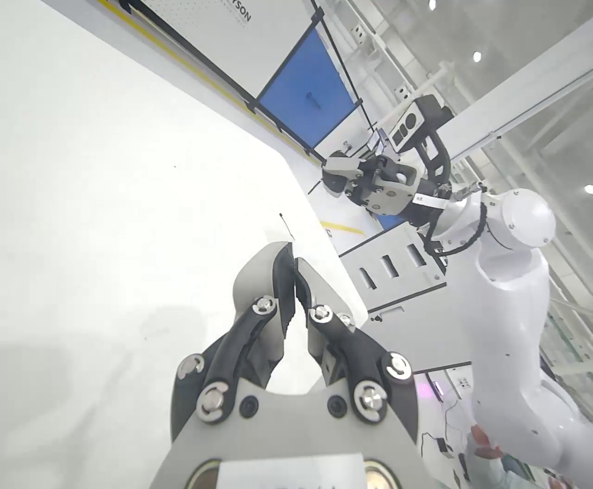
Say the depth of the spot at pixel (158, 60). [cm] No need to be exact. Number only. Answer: 144
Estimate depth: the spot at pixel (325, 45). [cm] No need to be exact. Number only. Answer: 195
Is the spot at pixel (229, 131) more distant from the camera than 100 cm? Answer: no
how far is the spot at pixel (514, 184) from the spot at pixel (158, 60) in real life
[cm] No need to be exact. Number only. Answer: 489
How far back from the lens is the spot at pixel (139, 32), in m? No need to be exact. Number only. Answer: 1.41
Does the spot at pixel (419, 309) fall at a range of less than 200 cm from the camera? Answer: yes
